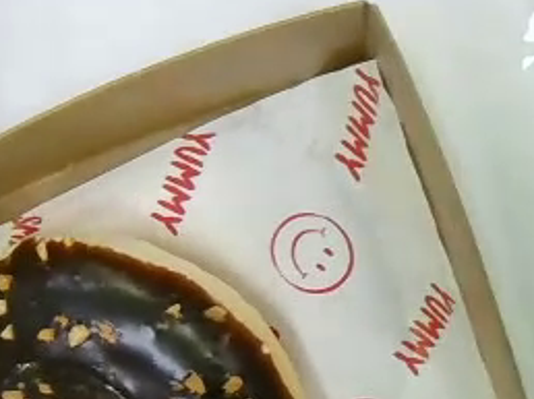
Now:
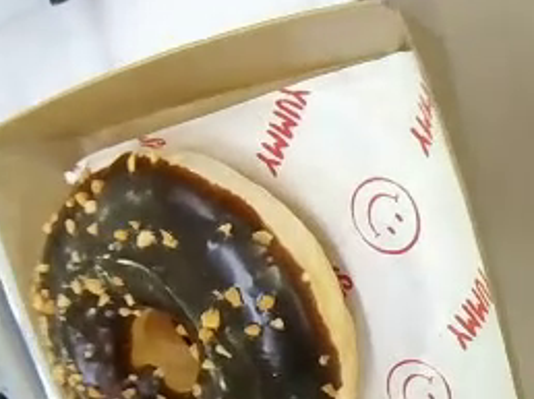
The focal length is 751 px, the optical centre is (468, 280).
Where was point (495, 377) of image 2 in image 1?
moved
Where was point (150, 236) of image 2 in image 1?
moved
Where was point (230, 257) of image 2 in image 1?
moved
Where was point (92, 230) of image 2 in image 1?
moved
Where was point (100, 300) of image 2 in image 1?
moved
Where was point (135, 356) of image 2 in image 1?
moved
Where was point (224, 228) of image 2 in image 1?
moved
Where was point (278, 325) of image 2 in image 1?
moved
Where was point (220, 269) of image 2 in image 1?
moved
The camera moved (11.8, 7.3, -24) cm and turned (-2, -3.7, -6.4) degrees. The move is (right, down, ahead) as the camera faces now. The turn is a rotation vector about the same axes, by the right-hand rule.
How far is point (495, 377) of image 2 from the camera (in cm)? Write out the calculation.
Same point in image 1: it moved, so can't triangulate
Estimated depth ~ 15.5 cm
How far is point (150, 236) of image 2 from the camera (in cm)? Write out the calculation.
Same point in image 1: it moved, so can't triangulate
Estimated depth ~ 15.1 cm
